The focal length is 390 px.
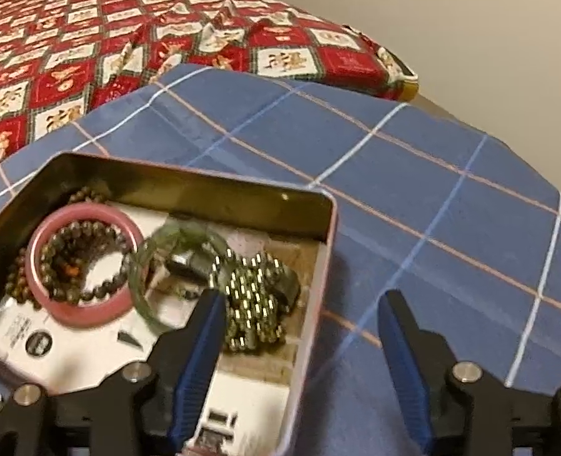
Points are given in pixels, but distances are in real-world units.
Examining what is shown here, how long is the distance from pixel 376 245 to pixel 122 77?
1.194ft

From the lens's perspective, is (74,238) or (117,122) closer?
(74,238)

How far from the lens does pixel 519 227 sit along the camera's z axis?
0.26 metres

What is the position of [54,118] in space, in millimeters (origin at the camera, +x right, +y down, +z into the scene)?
(-263, -121, 374)

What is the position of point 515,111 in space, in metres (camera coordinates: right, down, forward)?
(0.840, -0.406, 1.134)

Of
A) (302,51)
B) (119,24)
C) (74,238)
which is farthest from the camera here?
(119,24)

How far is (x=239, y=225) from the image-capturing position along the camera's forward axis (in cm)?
25.4

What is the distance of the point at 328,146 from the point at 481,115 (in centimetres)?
125.0

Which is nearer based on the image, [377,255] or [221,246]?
[221,246]

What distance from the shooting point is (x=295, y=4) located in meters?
2.05

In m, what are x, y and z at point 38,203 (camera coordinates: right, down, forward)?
(-0.171, -0.014, 0.230)

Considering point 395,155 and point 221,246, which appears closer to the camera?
point 221,246

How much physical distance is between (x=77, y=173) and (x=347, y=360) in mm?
222

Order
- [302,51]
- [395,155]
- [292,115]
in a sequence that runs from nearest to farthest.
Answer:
[395,155] < [292,115] < [302,51]

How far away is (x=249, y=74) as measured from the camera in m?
0.39

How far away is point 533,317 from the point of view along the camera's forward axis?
7.99 inches

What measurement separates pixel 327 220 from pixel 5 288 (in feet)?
0.70

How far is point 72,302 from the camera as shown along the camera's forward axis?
19.0 cm

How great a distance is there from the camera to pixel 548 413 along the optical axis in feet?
0.20

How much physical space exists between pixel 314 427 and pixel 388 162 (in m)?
0.23

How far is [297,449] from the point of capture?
6.27 inches

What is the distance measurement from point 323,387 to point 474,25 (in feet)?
4.66

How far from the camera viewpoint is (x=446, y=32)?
1.25m
